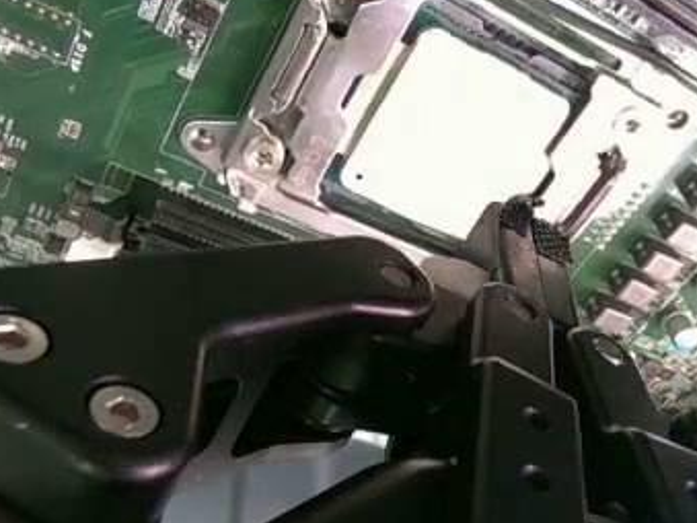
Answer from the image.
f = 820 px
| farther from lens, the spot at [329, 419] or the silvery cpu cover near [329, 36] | the silvery cpu cover near [329, 36] |
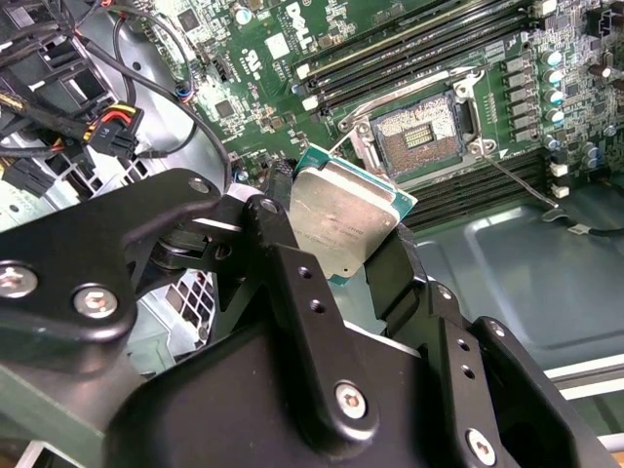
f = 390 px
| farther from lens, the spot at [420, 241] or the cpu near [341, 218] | the spot at [420, 241] |
